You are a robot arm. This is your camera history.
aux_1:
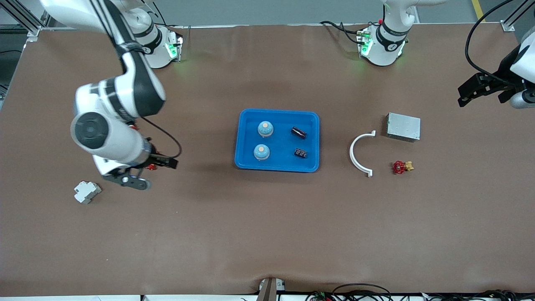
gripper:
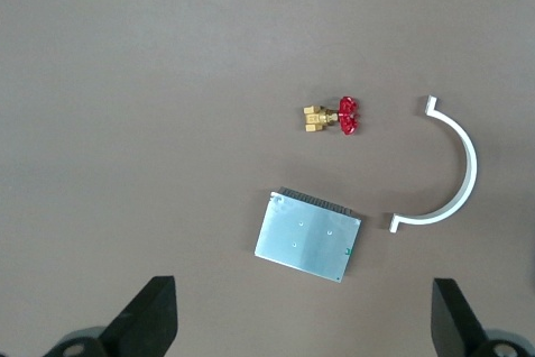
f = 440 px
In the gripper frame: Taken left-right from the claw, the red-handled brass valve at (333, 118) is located 1.3 cm right.
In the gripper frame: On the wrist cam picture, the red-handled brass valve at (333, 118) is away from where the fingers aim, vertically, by 5.0 cm up.
